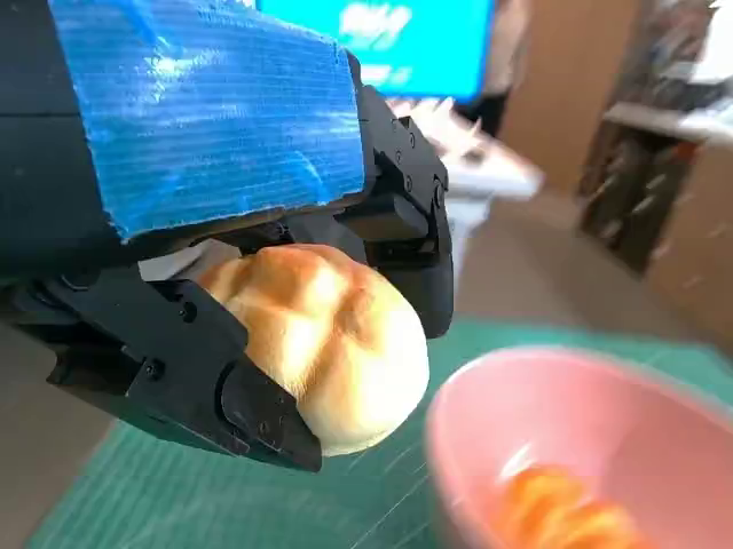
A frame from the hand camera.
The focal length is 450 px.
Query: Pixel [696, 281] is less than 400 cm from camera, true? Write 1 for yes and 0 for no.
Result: 1
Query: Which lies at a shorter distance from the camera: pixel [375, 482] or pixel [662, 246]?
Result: Pixel [375, 482].
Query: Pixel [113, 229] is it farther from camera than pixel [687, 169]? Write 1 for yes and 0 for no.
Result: 0
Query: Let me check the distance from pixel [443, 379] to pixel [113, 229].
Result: 39.5 cm.
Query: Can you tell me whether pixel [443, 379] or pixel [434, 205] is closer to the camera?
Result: Pixel [434, 205].
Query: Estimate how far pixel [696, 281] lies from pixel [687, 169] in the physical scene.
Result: 60.0 cm.
